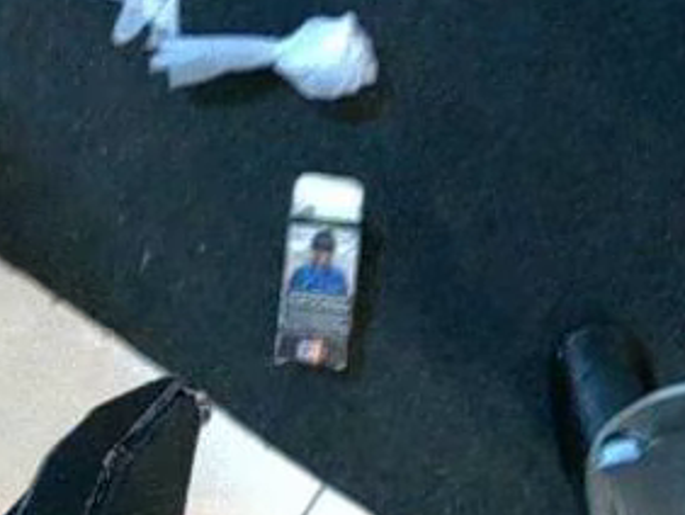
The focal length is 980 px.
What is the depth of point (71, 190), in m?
0.664
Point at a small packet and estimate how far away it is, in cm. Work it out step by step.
Position in the image: (324, 202)
Edge pixels: (310, 365), (330, 177)
Size in the image = sqrt((330 - 310)**2 + (365 - 177)**2) = 189 px
Physical size ~ 12.4 cm
Depth = focal length * physical size / size in the image = 980 * 12.4 / 189 = 64.3 cm
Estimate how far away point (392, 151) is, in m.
0.648
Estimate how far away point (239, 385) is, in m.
0.669
